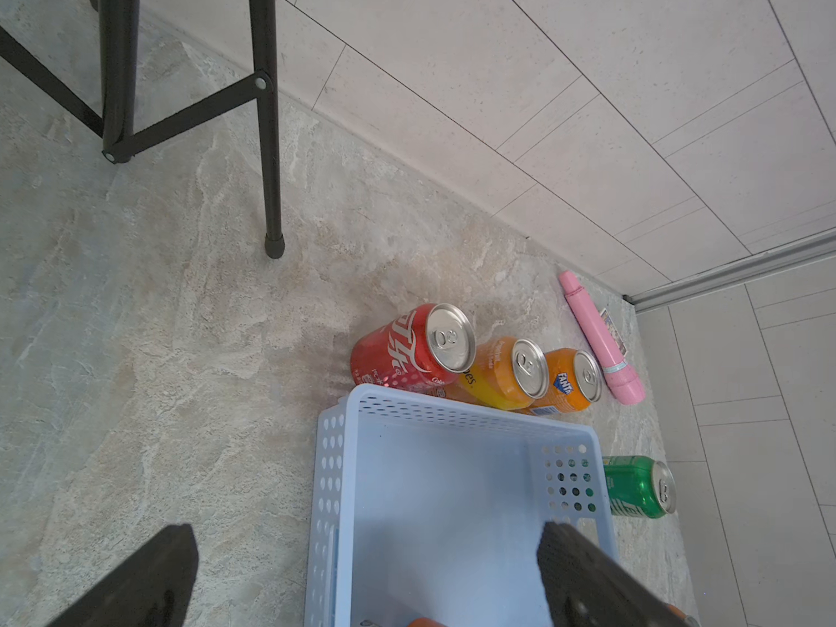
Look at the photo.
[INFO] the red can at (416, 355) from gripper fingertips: 0.20 meters
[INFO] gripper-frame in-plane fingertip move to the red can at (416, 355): 0.04 meters right, 0.06 meters down
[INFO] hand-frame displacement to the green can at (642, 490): 0.30 meters right, 0.25 meters down, 0.22 meters forward
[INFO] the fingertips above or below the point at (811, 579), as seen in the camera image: above
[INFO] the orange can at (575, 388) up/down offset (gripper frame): 0.14 meters down
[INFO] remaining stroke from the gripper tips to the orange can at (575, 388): 0.25 meters
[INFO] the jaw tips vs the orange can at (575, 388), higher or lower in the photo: lower
